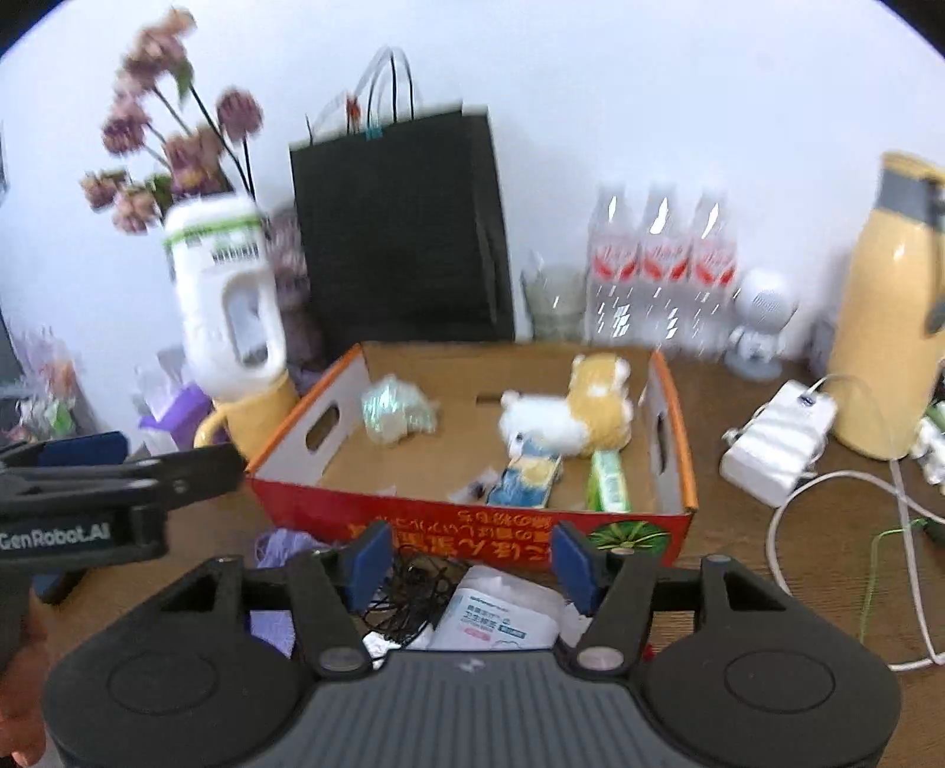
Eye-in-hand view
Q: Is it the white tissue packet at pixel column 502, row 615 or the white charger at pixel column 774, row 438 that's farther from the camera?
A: white charger
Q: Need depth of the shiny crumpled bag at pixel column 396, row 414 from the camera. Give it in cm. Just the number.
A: 41.7
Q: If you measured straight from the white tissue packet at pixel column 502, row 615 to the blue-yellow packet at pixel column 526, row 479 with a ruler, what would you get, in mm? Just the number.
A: 130
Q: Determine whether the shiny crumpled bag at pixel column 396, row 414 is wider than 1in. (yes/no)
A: yes
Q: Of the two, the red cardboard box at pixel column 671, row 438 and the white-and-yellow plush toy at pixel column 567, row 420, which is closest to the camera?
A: red cardboard box
